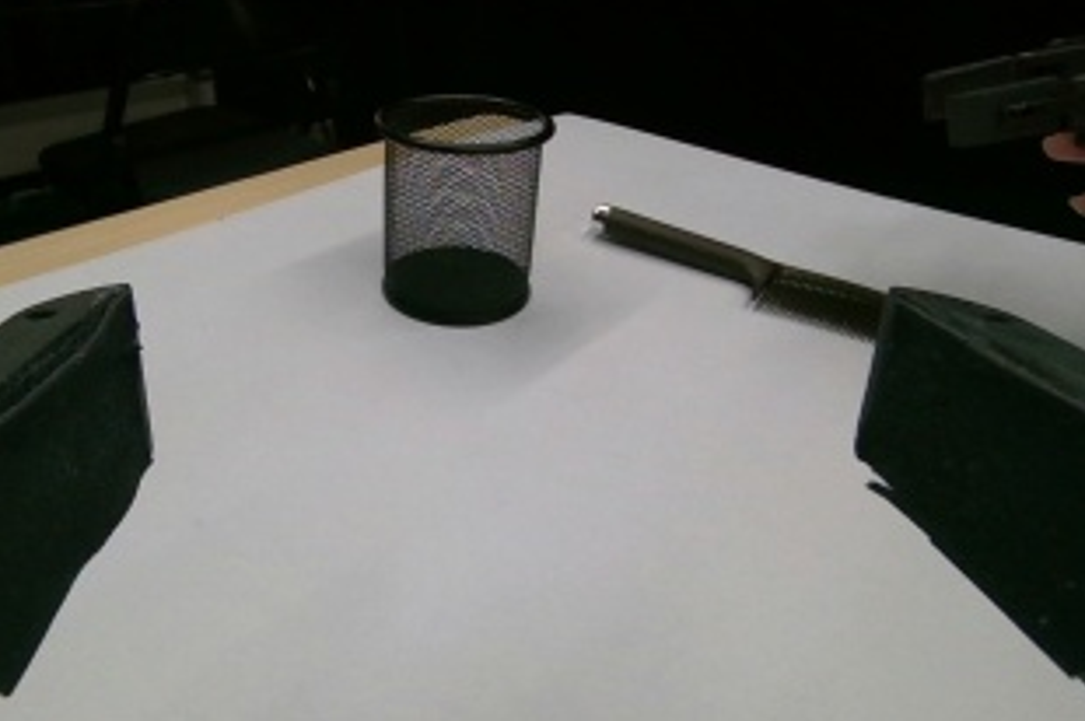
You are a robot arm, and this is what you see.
If the comb were nudged slightly rightward in the image, would it get farther sideways from the handle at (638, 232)? Answer: yes
If this image were displayed normally, would the comb show up on the right or left half? Answer: right
In standard image pixel coordinates, would the check x(the handle) > x(the cup) pass? Answer: yes
